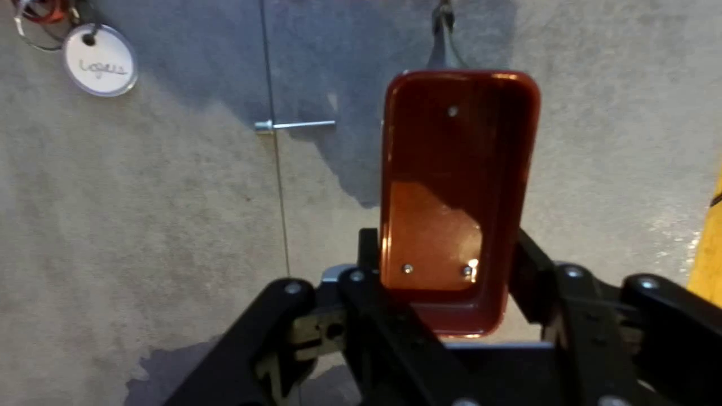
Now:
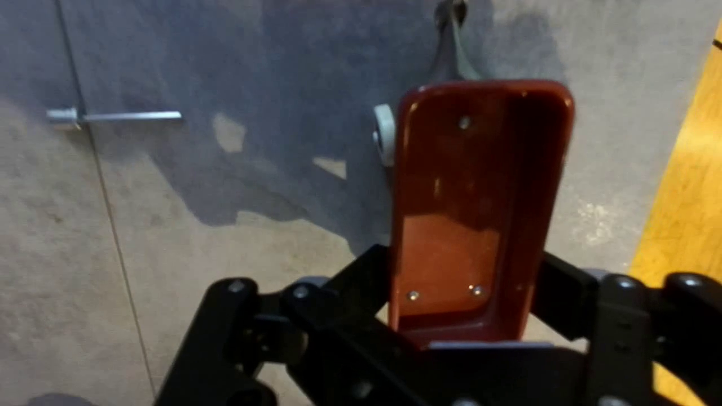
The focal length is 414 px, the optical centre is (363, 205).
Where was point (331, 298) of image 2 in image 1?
on the gripper
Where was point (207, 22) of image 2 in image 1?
[357, 59]
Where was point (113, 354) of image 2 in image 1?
hidden
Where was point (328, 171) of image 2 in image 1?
hidden
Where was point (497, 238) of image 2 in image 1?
moved
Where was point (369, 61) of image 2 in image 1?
hidden
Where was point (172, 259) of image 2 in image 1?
[318, 230]
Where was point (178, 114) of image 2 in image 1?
[333, 122]
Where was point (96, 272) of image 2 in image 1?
[267, 239]
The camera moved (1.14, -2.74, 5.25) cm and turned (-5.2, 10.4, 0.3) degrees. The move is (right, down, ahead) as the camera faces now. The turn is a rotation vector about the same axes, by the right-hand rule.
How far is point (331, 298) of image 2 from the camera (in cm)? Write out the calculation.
Match in image 1: it moves with the camera, so can't triangulate
Estimated depth ~ 11.4 cm
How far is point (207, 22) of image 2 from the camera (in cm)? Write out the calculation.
Match in image 1: (357, 59)
Lens distortion: small
Corrected for the turn = (357, 59) rotated by (5.2, -10.4, -0.3) degrees = (278, 12)
Disparity in x = 278 - 207 = 71 px
Pixels from centre = 278 - 363 = -85 px
Depth = (focal length * move right - pixels from centre * move ahead) / disparity = (414 * 1.14 - (-85) * 5.25) / 71 = (471.96 - (-446.25)) / 71 = 918.21 / 71 = 12.9 cm
